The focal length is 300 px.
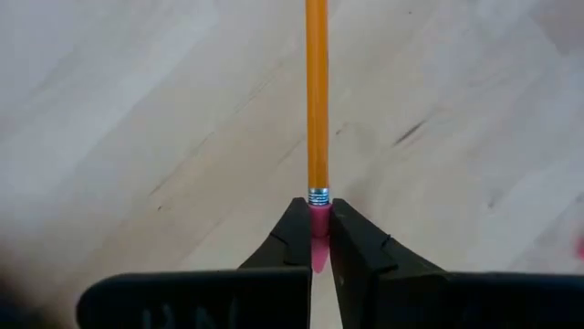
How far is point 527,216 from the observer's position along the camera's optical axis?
0.231m

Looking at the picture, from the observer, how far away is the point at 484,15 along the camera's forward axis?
20.9 cm

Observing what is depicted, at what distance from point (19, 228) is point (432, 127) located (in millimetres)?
288

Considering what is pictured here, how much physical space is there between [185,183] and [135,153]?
37 millimetres

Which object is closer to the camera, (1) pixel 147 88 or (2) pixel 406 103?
(1) pixel 147 88

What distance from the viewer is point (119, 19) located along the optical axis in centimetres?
18.3

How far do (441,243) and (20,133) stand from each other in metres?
0.298

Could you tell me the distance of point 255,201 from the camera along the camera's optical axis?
0.205m

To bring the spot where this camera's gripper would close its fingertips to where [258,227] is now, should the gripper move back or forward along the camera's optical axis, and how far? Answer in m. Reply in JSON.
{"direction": "forward", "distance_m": 0.098}

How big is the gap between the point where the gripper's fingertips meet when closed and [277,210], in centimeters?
10.1

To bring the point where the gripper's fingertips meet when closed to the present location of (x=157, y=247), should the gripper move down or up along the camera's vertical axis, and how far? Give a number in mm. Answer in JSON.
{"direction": "down", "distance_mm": 35}

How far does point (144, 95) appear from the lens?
7.46 inches

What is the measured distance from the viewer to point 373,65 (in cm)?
20.4

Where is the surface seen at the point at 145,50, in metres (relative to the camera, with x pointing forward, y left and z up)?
(0.187, 0.095, 0.075)

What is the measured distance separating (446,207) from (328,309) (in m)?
0.117

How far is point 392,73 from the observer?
0.677 ft

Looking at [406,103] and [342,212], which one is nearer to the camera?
[342,212]

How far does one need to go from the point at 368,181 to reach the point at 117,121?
6.83 inches

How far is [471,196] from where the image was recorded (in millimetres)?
223

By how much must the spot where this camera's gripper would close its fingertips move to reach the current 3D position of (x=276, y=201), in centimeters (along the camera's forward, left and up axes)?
(9.7, 2.2, -0.4)

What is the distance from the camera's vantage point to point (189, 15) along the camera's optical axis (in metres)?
0.188

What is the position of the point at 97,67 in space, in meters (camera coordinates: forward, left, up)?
(0.184, 0.125, 0.064)

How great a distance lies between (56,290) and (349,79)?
0.244 meters

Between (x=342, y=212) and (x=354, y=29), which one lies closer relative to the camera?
(x=342, y=212)

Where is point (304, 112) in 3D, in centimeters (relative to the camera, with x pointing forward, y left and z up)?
(20.2, -0.7, 3.8)
